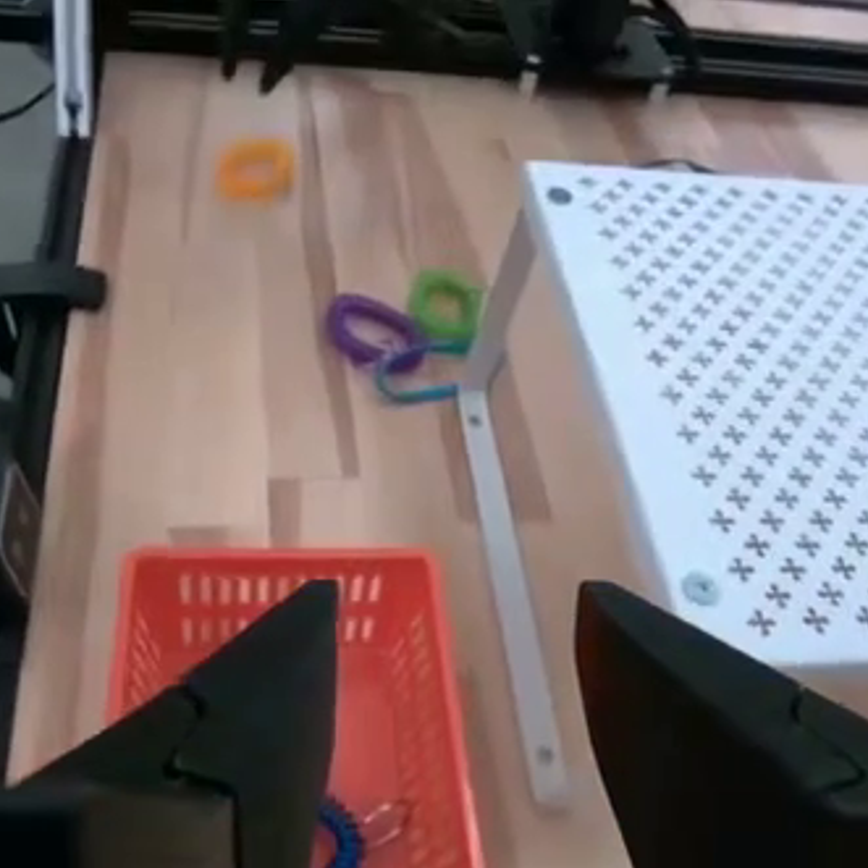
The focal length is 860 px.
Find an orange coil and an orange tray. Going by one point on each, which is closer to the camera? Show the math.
Orange coil: at (258, 161), depth ≈ 54.5 cm
Orange tray: at (195, 591), depth ≈ 31.6 cm
Depths: 31.6 < 54.5
Answer: orange tray
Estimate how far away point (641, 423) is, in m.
0.262
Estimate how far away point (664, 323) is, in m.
0.292
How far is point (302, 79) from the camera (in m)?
0.614
